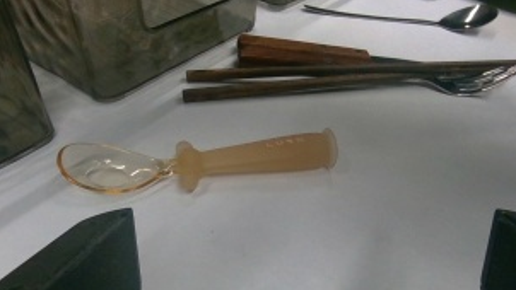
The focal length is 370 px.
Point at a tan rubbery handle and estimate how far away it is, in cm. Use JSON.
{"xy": [299, 150], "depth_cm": 19.1}
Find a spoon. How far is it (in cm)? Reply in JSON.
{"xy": [474, 16], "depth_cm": 34.7}
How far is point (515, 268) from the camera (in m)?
0.08
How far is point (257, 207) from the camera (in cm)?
17.9
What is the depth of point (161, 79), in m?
0.24
